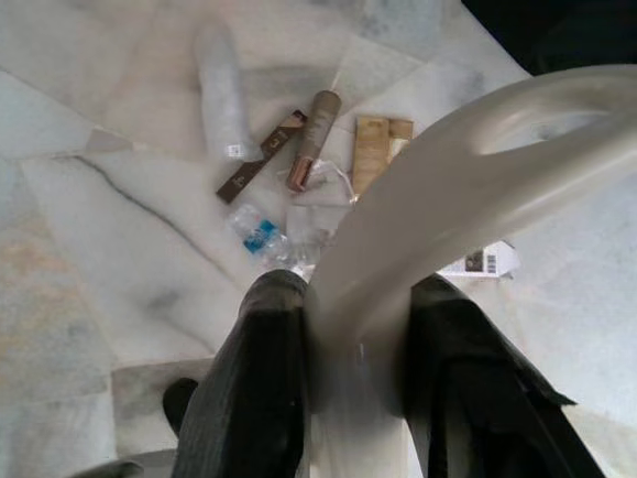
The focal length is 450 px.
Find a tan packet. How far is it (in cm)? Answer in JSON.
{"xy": [371, 148], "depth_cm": 68.3}
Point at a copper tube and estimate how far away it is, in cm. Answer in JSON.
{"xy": [311, 128], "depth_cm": 66.9}
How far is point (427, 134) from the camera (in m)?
0.074
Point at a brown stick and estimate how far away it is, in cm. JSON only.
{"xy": [260, 158], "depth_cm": 66.8}
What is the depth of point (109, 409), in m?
0.648
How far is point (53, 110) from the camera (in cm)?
68.8
